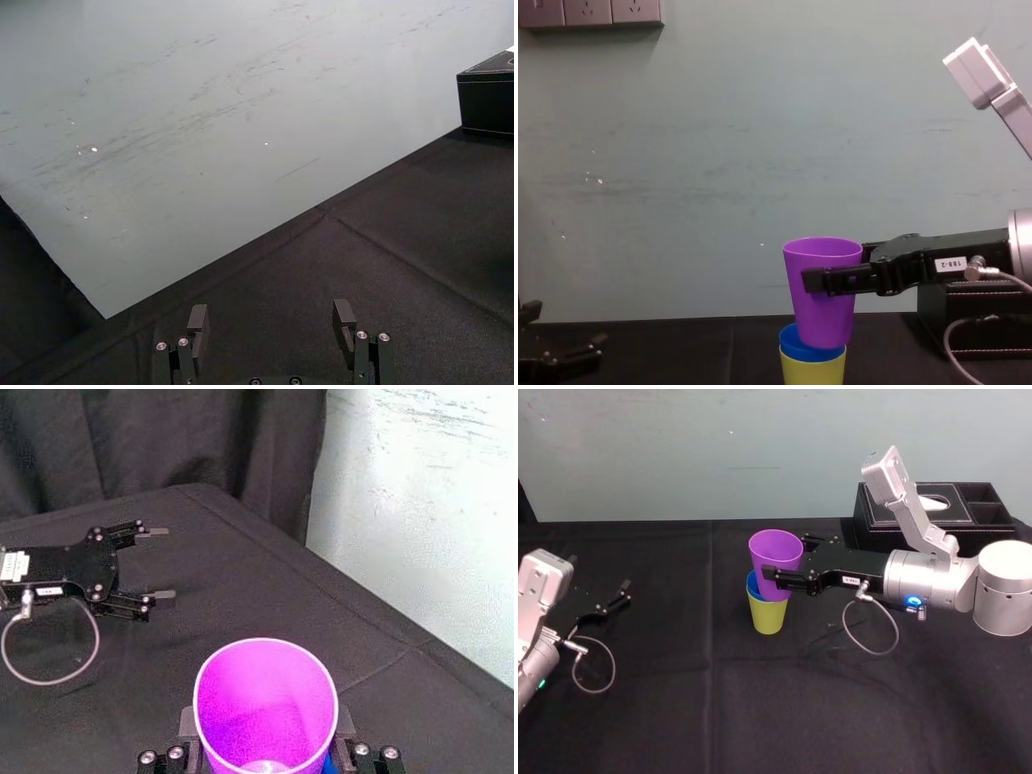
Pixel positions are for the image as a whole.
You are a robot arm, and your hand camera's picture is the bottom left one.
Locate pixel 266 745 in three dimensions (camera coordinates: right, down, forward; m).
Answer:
(0.005, 0.083, 0.206)

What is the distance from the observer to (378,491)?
0.849 m

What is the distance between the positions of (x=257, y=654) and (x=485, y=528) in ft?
2.032

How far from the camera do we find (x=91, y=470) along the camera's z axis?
78.3cm

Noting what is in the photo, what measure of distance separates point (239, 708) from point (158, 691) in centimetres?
23.5

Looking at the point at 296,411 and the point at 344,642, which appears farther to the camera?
the point at 296,411

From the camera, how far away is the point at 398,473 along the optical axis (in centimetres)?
79.0

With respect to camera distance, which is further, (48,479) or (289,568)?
(48,479)

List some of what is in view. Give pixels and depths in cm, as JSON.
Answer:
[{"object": "purple cup", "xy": [265, 721], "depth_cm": 19.8}]

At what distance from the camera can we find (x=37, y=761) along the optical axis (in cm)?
33.6

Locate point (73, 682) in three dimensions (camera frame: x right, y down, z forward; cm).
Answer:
(-18.8, 10.3, 40.9)

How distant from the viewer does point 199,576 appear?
57.2cm

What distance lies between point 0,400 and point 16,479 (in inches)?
4.98

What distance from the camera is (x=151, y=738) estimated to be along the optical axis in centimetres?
35.7

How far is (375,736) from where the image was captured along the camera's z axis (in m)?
0.365

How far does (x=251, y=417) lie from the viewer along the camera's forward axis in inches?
32.20

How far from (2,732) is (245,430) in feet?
2.218

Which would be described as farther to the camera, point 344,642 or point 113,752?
point 344,642
